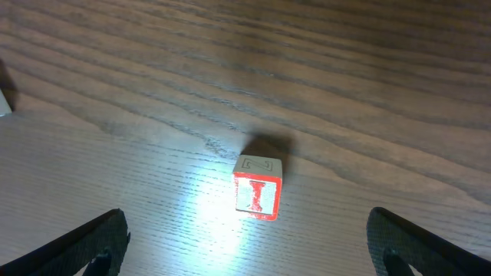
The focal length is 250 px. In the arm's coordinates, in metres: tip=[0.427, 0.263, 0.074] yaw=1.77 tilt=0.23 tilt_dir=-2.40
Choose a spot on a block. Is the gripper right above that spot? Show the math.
Block: at (258, 173)
Going straight down, the gripper lands at: (254, 175)
Offset right in the image ≈ 0.002 m
Offset up in the image ≈ 0.001 m
Image right, in the arm's axes = (cos(yaw), sin(yaw)) = (cos(1.77), sin(1.77)) = (-0.198, 0.980)
Image up, in the arm's axes = (-sin(yaw), cos(yaw)) = (-0.980, -0.198)
Move = offset right × image right + offset up × image up = 0.002 × (-0.198, 0.980) + 0.001 × (-0.980, -0.198) = (-0.001, 0.002) m
Goal = tip + move = (0.427, 0.263) + (-0.001, 0.002) = (0.426, 0.265) m
Length of the move = √((-0.001)² + 0.002²) = 0.002 m
Lined up (within 0.02 m)? 0.002 < 0.02, so yes
